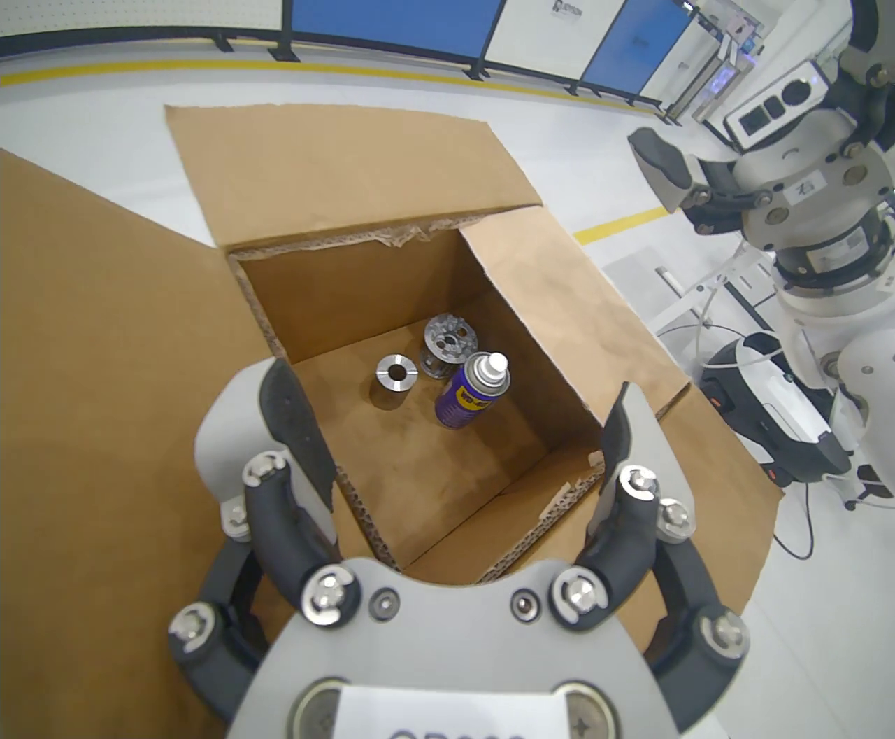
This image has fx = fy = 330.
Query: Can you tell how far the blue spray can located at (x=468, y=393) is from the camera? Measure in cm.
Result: Around 29.4 centimeters.
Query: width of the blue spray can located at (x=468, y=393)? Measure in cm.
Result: Around 4.2 centimeters.
